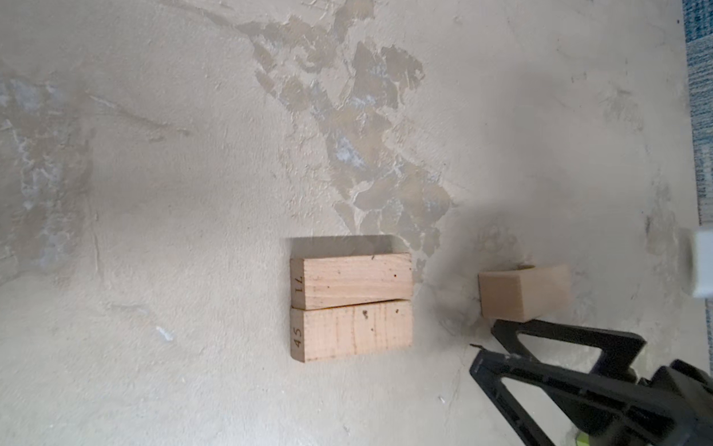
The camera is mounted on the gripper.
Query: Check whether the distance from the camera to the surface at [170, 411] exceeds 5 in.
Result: yes
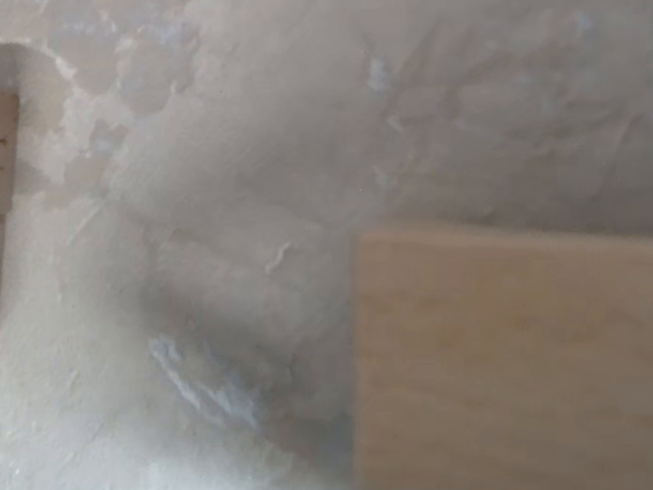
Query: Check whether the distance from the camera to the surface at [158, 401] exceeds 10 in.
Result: no
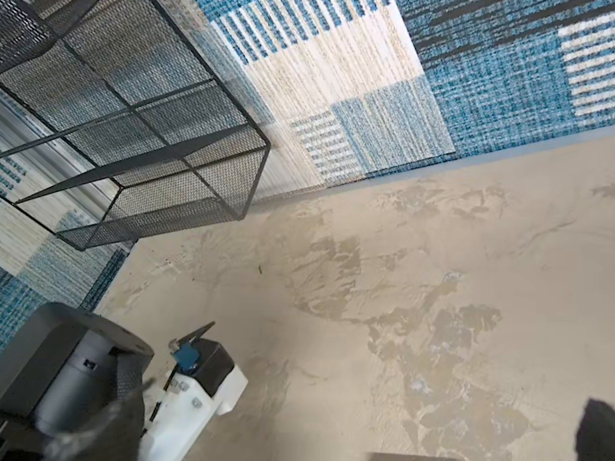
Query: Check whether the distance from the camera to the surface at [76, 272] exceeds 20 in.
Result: yes
